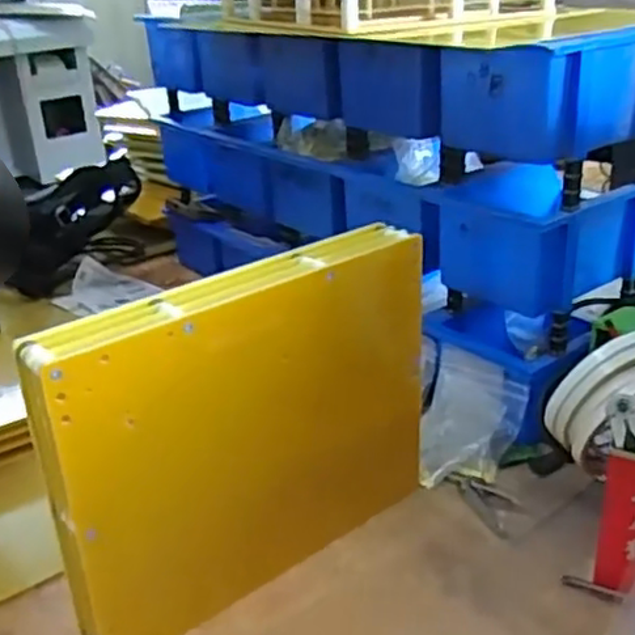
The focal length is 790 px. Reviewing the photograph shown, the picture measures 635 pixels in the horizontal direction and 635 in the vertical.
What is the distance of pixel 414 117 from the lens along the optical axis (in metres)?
0.594

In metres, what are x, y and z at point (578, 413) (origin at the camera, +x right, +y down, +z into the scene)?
(0.163, 0.060, 0.487)

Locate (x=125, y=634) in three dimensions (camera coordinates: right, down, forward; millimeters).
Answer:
(-105, 173, 429)

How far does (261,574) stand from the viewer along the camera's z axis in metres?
0.495

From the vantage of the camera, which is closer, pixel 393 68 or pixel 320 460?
pixel 320 460

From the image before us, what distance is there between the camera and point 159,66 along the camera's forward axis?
0.869 metres

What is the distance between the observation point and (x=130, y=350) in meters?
0.379

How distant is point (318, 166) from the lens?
704 mm

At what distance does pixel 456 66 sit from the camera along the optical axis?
0.546 meters

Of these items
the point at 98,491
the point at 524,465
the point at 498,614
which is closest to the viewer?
the point at 98,491

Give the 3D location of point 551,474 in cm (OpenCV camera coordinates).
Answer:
(17.4, 11.7, 57.9)

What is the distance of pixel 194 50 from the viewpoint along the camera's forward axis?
805mm

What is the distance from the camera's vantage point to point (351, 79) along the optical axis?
2.066 ft

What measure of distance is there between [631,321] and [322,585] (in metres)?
0.305

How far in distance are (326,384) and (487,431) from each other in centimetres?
16.3

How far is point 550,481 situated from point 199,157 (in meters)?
0.520

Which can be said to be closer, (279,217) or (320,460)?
(320,460)

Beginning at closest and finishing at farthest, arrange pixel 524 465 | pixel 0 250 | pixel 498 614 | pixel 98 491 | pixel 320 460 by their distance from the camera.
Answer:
pixel 98 491, pixel 498 614, pixel 320 460, pixel 524 465, pixel 0 250

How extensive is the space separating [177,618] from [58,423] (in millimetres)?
161

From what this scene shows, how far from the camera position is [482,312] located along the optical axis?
2.212ft

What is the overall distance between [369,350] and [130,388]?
0.552ft
